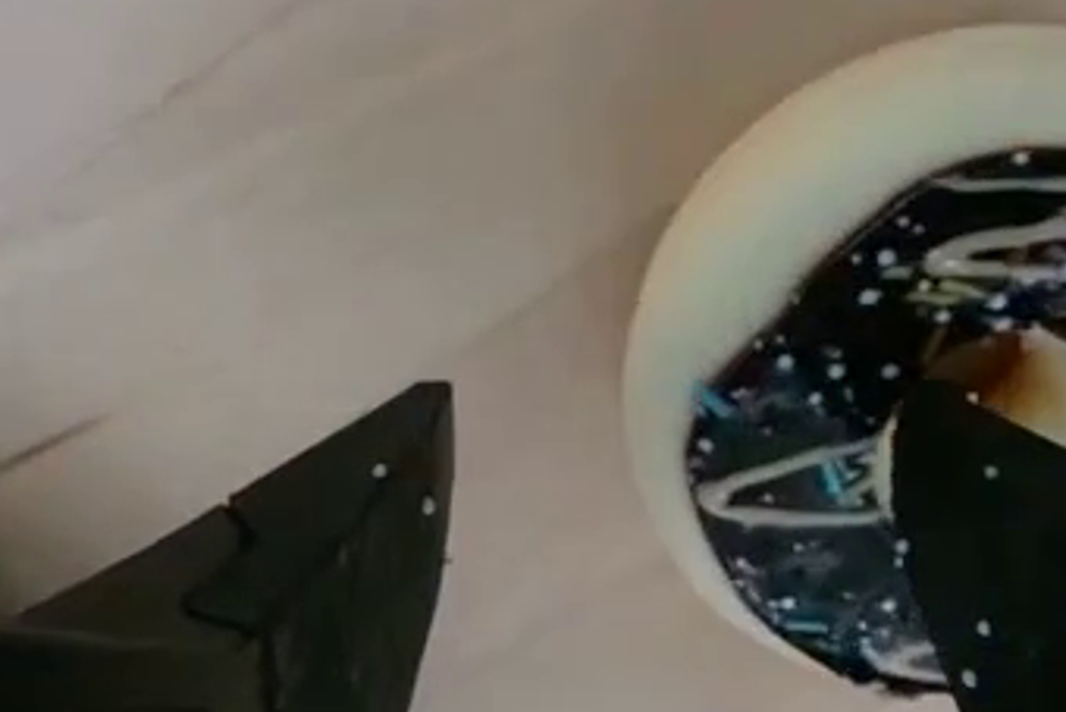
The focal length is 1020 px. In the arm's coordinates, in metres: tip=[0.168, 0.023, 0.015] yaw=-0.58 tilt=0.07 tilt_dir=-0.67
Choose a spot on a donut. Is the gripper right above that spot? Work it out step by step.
Donut: pixel (1007, 189)
Going straight down, the gripper lands at: (650, 414)
Error right in the image ~ 0.034 m
Error up in the image ~ 0.027 m
Image right, in the arm's axes = (cos(yaw), sin(yaw)) = (cos(-0.58), sin(-0.58)) = (0.836, -0.548)
Image up, in the arm's axes = (-sin(yaw), cos(yaw)) = (0.548, 0.836)
Move = error right * image right + error up * image up = 0.034 * (0.836, -0.548) + 0.027 * (0.548, 0.836) = (0.043, 0.004) m
Goal = tip + move = (0.168, 0.023) + (0.043, 0.004) = (0.211, 0.027) m
Distance to move = sqrt(0.043**2 + 0.004**2) = 0.043 m
Lined up (within 0.02 m)? 0.043 >= 0.02, so no
